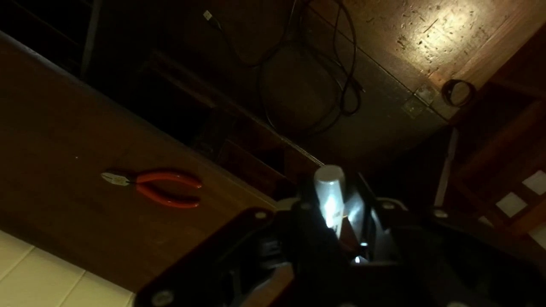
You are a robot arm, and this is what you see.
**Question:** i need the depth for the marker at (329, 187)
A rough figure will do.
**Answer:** Somewhere near 6 inches.

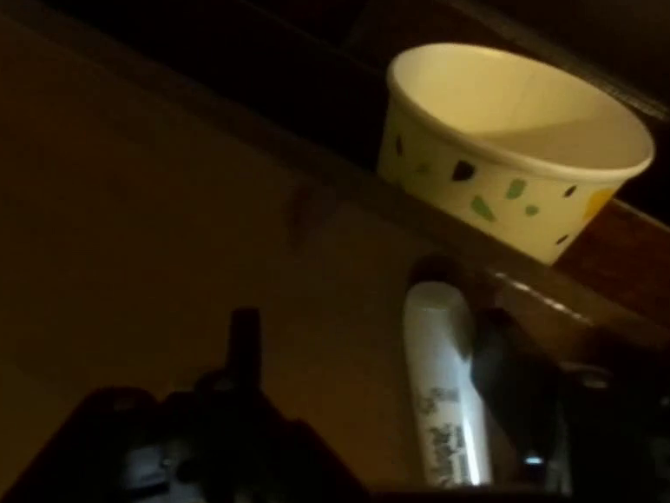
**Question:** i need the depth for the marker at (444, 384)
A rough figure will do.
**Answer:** Somewhere near 7 inches.

